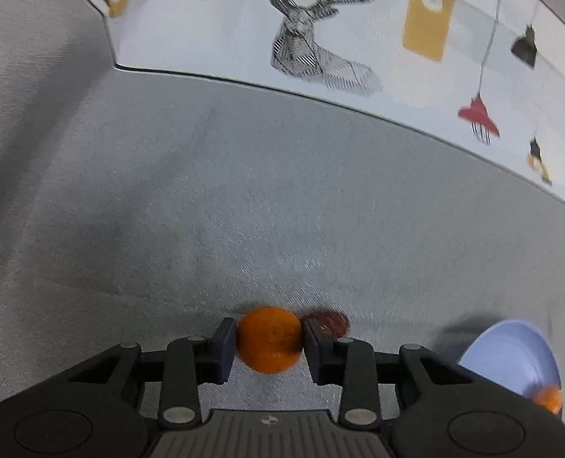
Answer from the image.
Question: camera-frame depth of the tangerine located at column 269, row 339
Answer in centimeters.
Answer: It's 14.4 cm away.

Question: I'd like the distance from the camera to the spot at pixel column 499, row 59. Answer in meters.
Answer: 0.305 m, roughly.

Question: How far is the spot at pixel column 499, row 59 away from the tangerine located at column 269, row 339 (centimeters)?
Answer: Just about 46.0 cm.

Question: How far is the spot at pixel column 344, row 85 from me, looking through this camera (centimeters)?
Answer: Close to 29.6 cm.

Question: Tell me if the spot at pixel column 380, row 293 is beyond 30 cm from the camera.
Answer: No

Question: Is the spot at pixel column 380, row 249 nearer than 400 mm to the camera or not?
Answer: Yes

